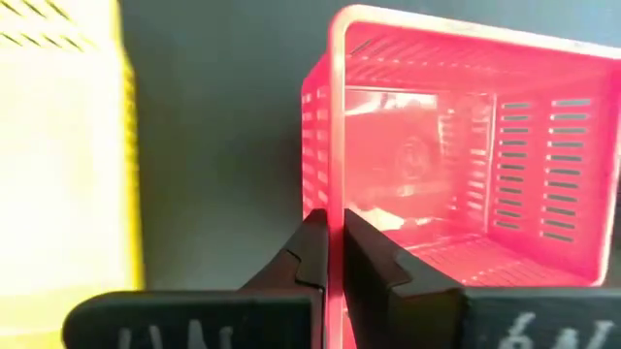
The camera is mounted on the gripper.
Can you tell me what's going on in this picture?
A black gripper is closed around the rim of a pinkish-red plastic basket on a dark surface, with a pale yellow plastic container off to the left.

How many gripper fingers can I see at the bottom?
Two fingers

what is distance of pixel column 557, row 262 to the camera
I need it in millimeters. Digits only.
167

Work out how far the red basket at column 456, row 154 is from the camera's viewpoint. I need it in millimeters. Digits only.
193

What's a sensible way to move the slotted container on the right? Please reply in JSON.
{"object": "pinkish-red slotted basket", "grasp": "pinch the rim of one wall", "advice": "Lift slowly and keep it level, without squeezing hard enough to bend the thin plastic."}

How far from pixel column 30, row 97 is the red basket at column 456, row 154 in millimeters? Digits only.
223

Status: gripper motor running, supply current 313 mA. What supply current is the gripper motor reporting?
313 mA

